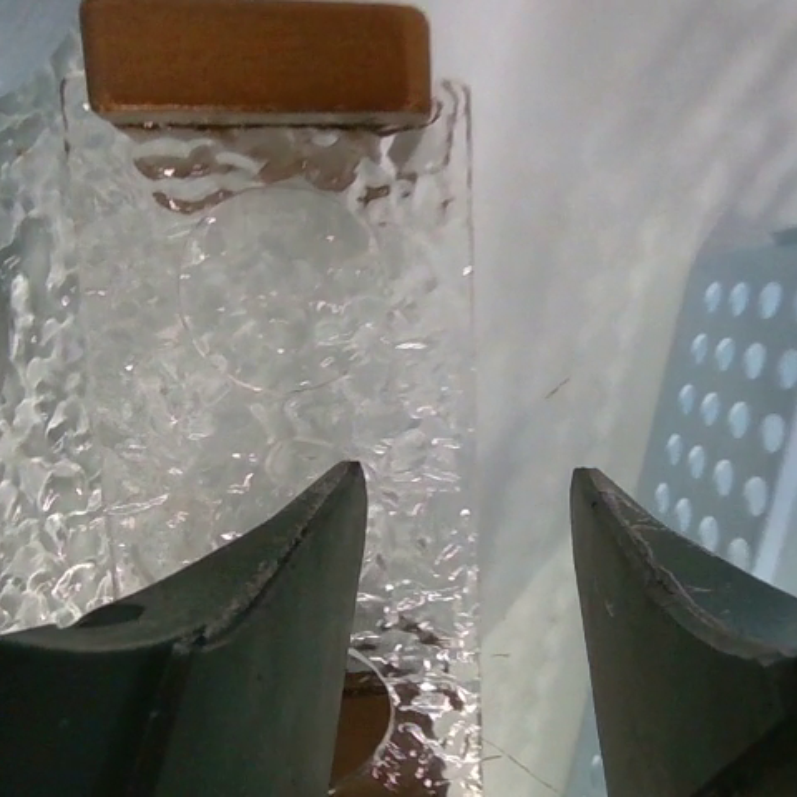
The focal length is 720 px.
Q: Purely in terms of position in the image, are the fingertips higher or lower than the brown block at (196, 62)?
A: lower
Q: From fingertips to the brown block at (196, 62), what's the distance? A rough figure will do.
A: 0.09 meters
